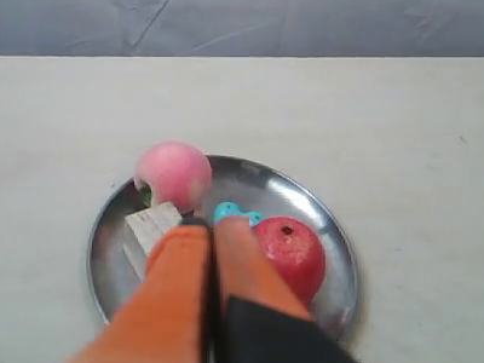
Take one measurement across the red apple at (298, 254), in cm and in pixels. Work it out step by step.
Actual span ≈ 7.4 cm
Edge pixels: (271, 217), (320, 285)
Span in pixels = √((320 − 271)² + (285 − 217)²) = 84 px
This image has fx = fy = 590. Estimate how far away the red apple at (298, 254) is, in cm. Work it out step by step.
Depth = focal length × actual span / span in pixels = 590 × 7.4 / 84 = 52.0 cm
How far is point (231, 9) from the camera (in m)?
0.955
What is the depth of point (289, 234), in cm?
53.9
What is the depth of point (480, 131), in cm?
80.9
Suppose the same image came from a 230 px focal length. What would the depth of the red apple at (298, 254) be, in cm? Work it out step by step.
Depth = focal length × actual span / span in pixels = 230 × 7.4 / 84 = 20.3 cm
